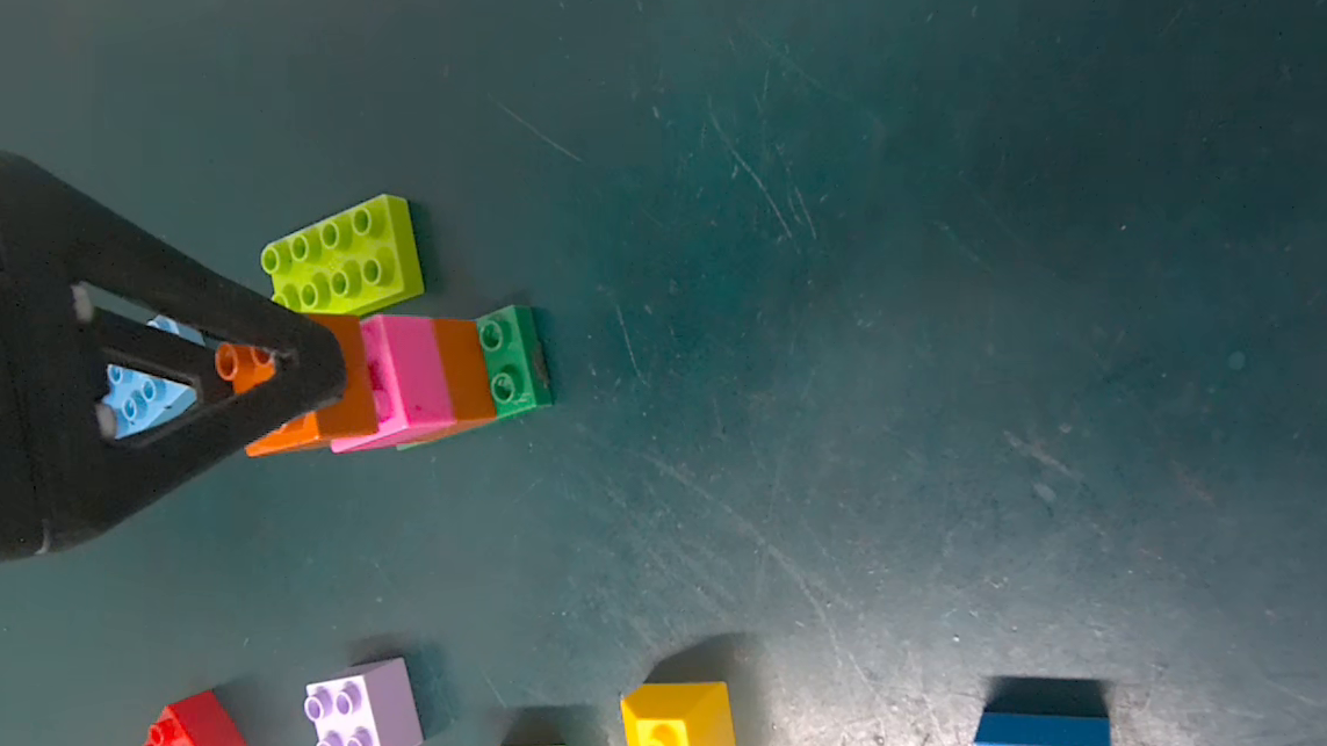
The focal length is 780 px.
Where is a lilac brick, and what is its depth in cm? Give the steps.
Location: (362, 710)
Opposite edges: (315, 729), (414, 705)
Size in pixels = √((414 − 315)² + (729 − 705)²) = 102 px
Physical size ≈ 3.7 cm
Distance = focal length × physical size / size in pixels = 780 × 3.7 / 102 = 28.3 cm
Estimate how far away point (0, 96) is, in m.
0.376
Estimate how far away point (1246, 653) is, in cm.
18.7
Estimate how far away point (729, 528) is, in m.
0.239
